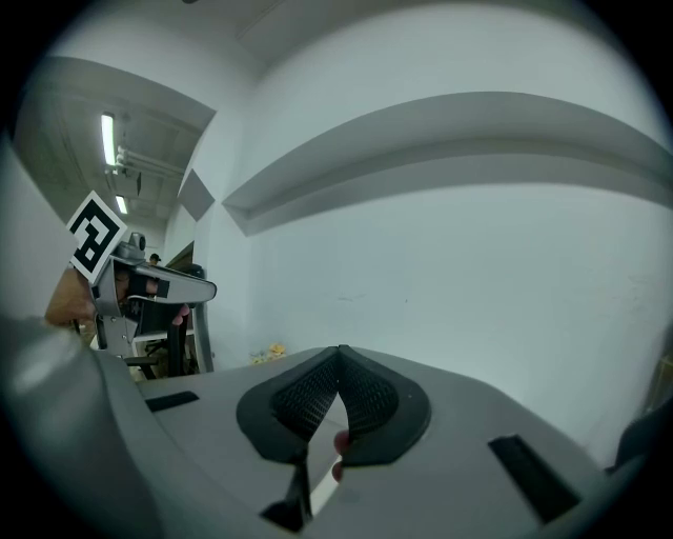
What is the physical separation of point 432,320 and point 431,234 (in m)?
0.21

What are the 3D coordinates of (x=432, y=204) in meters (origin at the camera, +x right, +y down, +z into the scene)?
(0.239, -0.163, 0.350)

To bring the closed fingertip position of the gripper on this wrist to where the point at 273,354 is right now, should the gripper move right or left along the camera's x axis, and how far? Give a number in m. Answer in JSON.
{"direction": "left", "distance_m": 0.204}

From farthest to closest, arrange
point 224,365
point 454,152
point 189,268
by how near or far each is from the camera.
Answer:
point 224,365
point 189,268
point 454,152

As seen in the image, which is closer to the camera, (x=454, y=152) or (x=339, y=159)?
(x=454, y=152)

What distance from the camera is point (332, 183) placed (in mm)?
502

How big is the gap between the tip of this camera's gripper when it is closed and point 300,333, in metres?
0.48

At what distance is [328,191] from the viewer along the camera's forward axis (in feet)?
1.67

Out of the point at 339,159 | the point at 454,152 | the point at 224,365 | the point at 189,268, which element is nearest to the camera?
the point at 454,152

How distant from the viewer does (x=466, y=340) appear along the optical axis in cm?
29.5

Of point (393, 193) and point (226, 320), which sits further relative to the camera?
point (226, 320)

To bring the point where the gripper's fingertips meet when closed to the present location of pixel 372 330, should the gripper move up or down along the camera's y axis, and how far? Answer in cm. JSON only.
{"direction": "down", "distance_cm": 11.1}

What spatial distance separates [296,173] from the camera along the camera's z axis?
1.643ft

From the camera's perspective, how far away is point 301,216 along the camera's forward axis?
0.56 metres

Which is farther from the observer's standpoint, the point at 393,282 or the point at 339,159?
the point at 339,159

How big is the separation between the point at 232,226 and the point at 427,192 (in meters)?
0.82

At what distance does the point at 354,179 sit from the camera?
0.46m

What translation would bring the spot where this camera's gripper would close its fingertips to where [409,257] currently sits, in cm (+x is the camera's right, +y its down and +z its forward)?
(18.6, -8.4, 27.0)

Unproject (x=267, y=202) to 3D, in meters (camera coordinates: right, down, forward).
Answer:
(-0.330, -0.315, 0.680)

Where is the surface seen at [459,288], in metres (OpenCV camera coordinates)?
(0.280, 0.045, 0.315)

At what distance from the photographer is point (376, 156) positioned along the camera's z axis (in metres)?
0.42

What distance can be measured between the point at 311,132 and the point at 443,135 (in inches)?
14.11

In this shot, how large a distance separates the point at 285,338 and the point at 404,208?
23.62 inches

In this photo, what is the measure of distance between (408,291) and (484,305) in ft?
0.61

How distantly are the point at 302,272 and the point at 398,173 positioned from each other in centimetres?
43.5

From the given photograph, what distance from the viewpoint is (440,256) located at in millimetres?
340

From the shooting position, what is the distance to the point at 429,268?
13.82 inches
